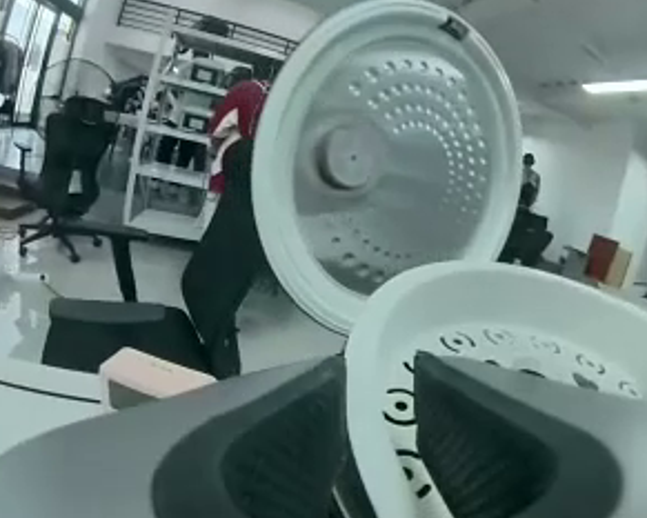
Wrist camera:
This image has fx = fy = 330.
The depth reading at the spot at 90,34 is 3.11 m.
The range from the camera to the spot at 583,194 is 3.98 m.
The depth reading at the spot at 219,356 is 0.99 m.
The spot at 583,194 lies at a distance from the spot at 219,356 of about 5.23 m.
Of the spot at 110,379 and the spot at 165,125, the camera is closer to the spot at 110,379.
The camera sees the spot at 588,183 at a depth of 3.91 m.
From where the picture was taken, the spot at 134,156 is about 2.58 m away.
